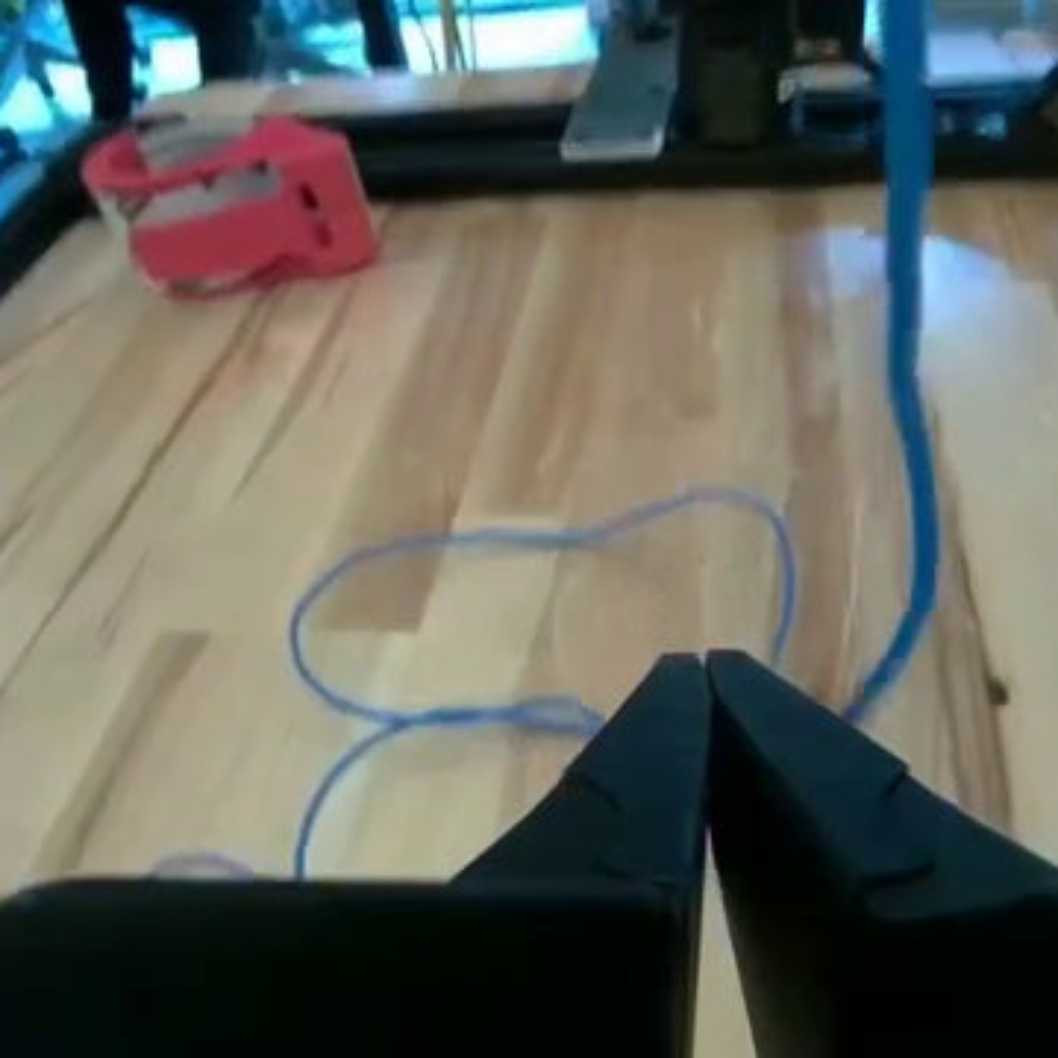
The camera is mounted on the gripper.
Operator: Sanity check: how long is the partly wound spool really? No need to be exact. Tell me briefly.
Robot: Around 120 millimetres, longest side.
Operator: What depth does the camera see the partly wound spool at? No need to be exact. Tell me briefly.
Robot: It's 425 millimetres away.
Operator: Tell me the width of the partly wound spool in the real world. No need to be exact. Tell me briefly.
Robot: Somewhere near 80 millimetres.
